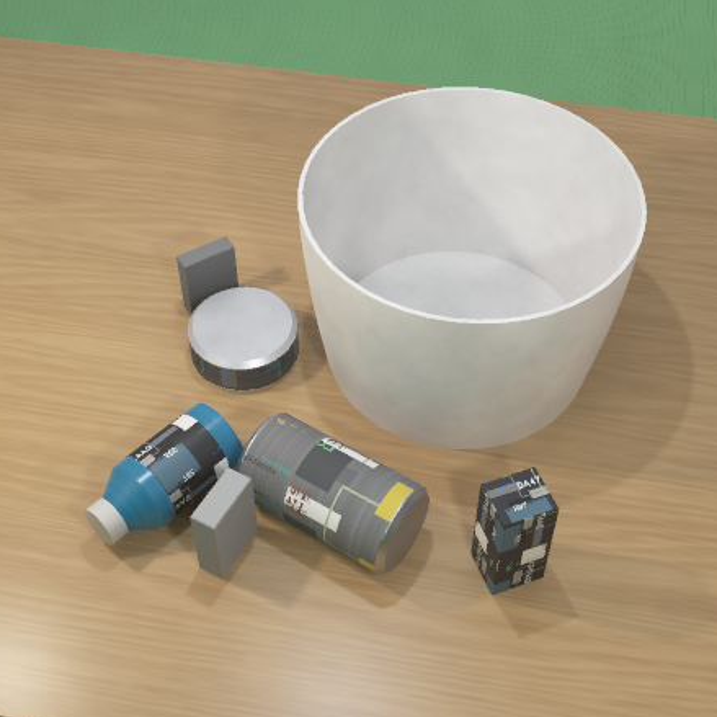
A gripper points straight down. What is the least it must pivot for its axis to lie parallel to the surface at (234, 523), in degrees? 0 degrees.
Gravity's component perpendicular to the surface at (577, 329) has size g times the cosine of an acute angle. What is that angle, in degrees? 86 degrees.
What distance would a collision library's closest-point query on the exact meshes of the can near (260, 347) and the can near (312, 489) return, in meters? 0.06 m.
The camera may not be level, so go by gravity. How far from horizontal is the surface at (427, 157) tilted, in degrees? 85 degrees.
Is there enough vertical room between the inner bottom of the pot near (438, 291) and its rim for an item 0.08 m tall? Yes.
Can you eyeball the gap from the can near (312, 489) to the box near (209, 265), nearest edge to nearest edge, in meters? 0.15 m.
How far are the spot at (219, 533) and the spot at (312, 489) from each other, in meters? 0.07 m.
